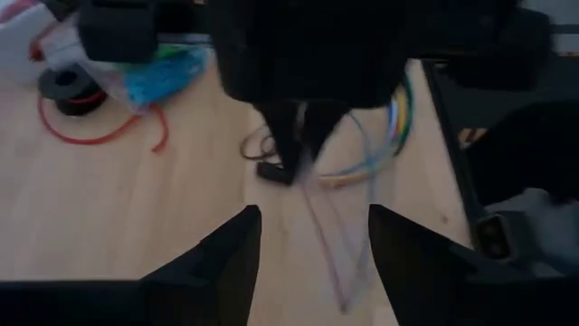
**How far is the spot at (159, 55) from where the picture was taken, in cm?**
38.0 centimeters.

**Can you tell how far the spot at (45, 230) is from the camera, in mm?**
312 millimeters.

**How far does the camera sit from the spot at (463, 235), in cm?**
31.6 centimeters.

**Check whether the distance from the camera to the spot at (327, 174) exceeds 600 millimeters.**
No.

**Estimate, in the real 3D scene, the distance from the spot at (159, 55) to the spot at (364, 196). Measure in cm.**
31.5 centimeters.

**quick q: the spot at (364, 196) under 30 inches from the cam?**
Yes.

